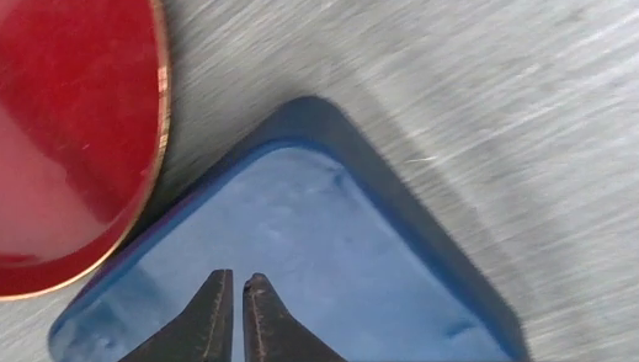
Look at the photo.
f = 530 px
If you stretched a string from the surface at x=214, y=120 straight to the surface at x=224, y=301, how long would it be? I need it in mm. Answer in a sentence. The surface at x=224, y=301 lies at a distance from the surface at x=214, y=120 of about 162 mm.
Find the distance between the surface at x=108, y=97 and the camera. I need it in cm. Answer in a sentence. The range from the camera to the surface at x=108, y=97 is 26.8 cm.
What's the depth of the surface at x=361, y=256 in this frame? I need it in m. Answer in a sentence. Measured from the camera, the surface at x=361, y=256 is 0.216 m away.
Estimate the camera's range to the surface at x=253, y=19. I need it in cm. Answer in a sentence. The surface at x=253, y=19 appears at a camera distance of 24.8 cm.
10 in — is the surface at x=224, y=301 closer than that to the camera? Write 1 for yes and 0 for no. 1
